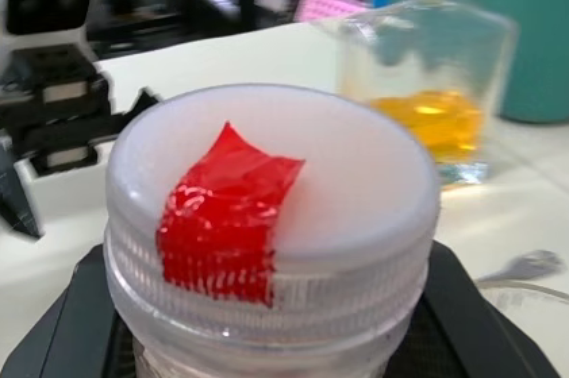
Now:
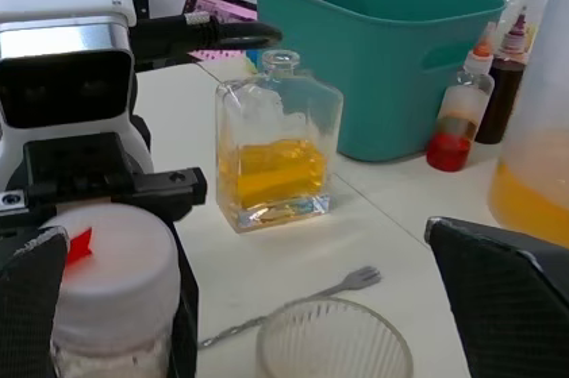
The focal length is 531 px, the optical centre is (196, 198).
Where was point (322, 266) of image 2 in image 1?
[477, 249]
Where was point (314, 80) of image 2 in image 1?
[472, 7]
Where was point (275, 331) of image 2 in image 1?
hidden
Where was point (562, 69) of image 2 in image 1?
out of view
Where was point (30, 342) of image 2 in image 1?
on the gripper
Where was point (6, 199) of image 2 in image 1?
moved
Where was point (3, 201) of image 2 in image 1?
moved
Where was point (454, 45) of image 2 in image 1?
out of view
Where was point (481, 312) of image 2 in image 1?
on the gripper
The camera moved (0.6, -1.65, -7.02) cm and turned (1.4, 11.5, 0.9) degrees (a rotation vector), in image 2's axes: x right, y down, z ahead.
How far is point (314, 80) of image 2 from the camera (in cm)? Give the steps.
In image 1: (472, 7)
Lens distortion: small
Corrected for the turn = (472, 7) rotated by (-1.4, -11.5, -0.9) degrees = (344, 32)
Parallax in y = 32 - 80 = -48 px
Pixels from centre = 32 - 198 = -166 px
Depth = (focal length * move down - pixels from centre * move ahead) / parallax = (531 * (-1.65) - (-166) * (-7.02)) / (-48) = (-876.15 - 1165.32) / (-48) = -2041.47 / (-48) = 42.5 cm
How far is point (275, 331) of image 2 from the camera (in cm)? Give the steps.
In image 1: hidden, so can't triangulate
Depth by eye ~ 25.6 cm
